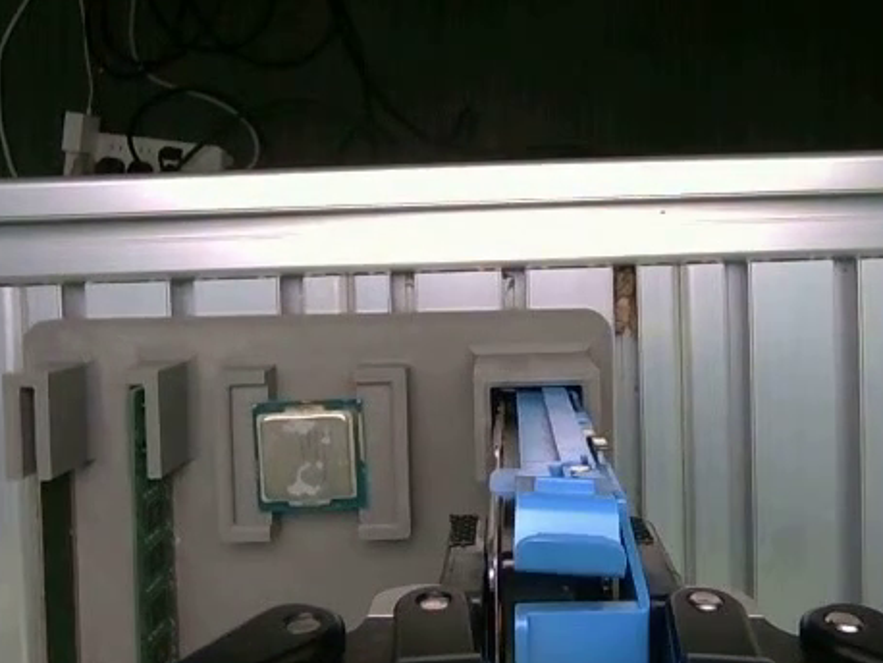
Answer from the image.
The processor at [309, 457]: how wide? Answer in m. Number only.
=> 0.036
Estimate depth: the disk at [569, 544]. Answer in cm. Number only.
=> 12.4
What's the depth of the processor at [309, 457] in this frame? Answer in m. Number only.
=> 0.254
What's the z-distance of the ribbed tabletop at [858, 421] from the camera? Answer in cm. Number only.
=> 27.6
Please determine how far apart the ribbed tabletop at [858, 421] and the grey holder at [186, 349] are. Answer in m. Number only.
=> 0.242
